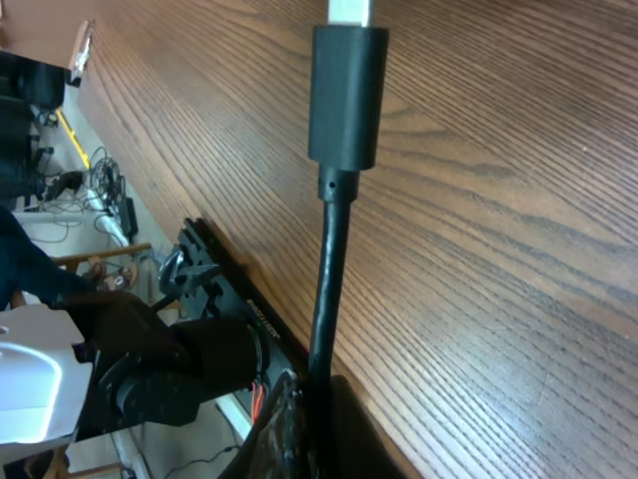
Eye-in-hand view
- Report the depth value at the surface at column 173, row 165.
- approx. 49.5 cm
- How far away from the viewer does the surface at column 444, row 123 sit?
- approx. 27.4 cm
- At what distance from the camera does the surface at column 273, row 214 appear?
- approx. 38.2 cm
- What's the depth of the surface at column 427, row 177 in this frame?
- approx. 28.2 cm
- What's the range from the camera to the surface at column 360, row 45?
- approx. 7.5 cm
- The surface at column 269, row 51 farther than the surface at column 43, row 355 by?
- approx. 16.0 cm
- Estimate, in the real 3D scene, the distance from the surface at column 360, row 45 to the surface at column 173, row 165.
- approx. 45.7 cm
